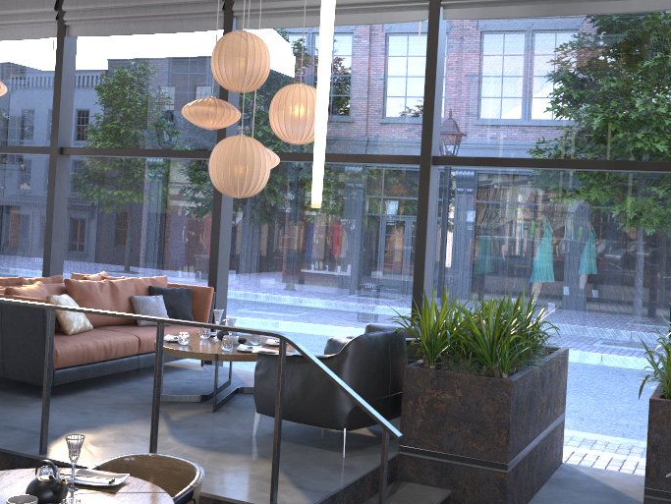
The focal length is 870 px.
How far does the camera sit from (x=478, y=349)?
5379 millimetres

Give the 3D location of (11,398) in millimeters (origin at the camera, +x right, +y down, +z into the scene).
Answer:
(-2361, 1064, 6424)

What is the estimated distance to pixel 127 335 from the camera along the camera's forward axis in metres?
7.22

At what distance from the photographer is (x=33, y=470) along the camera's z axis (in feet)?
13.2

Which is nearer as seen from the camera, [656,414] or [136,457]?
[136,457]

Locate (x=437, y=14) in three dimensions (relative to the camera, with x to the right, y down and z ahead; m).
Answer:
(0.87, -2.02, 7.32)

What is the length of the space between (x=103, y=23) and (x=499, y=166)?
443cm

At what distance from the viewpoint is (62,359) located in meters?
6.46

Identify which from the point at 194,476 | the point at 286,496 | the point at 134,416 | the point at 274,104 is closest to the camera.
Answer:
the point at 194,476

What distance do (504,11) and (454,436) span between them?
3.62 m

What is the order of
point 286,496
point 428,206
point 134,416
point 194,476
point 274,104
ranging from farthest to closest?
1. point 428,206
2. point 274,104
3. point 134,416
4. point 286,496
5. point 194,476

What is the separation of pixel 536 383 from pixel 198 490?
2.66 meters

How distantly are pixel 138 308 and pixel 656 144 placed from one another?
4.57 metres

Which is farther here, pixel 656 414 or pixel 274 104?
pixel 274 104

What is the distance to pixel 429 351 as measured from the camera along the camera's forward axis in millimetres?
5519

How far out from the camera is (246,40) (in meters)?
6.61

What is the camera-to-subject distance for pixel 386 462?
13.6 ft

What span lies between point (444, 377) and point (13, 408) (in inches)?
118

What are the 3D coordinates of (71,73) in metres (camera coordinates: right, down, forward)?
(-2.81, -1.90, 9.22)

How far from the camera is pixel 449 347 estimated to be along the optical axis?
563cm

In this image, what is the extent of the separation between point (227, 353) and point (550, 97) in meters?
3.34

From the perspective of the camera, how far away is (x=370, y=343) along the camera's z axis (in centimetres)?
547

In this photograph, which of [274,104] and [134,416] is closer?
[134,416]
